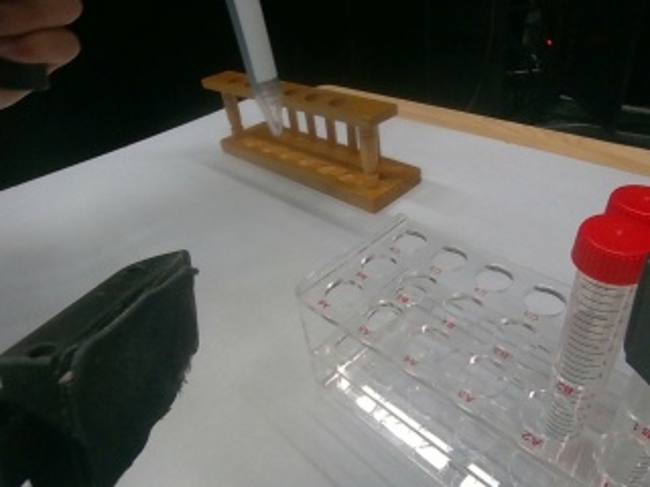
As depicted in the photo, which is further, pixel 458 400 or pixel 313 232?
pixel 313 232

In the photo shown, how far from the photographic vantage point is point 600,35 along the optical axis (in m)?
1.516

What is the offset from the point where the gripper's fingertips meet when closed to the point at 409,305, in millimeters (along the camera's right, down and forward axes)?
(17, 18, 76)

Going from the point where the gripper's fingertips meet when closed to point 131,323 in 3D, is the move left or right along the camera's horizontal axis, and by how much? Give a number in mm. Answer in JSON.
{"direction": "left", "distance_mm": 48}

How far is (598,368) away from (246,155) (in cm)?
42.2

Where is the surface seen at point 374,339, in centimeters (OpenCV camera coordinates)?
(2.0, 3.9, 17.5)

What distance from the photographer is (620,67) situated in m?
1.369

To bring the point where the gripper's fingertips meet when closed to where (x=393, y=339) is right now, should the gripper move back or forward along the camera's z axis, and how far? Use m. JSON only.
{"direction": "forward", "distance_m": 0.063}

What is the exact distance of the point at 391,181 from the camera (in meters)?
0.389

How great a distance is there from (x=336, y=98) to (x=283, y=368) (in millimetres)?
228

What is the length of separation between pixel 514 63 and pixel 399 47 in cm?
48.4

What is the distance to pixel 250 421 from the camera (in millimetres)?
235

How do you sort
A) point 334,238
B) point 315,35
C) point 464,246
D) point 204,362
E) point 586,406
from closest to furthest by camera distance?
1. point 586,406
2. point 464,246
3. point 204,362
4. point 334,238
5. point 315,35

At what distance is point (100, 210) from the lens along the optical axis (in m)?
0.452

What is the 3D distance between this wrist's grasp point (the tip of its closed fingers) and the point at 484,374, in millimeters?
70

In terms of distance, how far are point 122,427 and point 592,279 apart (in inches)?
4.71

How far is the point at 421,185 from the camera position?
1.320ft

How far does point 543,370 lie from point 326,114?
27.2 cm

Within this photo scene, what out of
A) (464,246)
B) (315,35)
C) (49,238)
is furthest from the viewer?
(315,35)

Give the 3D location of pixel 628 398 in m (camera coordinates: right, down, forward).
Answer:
(0.099, 0.051, 0.135)

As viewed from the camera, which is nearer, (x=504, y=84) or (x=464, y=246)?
(x=464, y=246)

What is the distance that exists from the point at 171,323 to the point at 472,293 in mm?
141

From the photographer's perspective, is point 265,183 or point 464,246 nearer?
point 464,246

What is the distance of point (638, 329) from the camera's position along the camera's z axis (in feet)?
0.259

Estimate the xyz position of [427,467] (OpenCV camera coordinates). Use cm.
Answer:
(4.8, 10.4, 19.9)

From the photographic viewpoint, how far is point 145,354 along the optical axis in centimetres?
7.3

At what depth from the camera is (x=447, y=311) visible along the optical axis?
181 millimetres
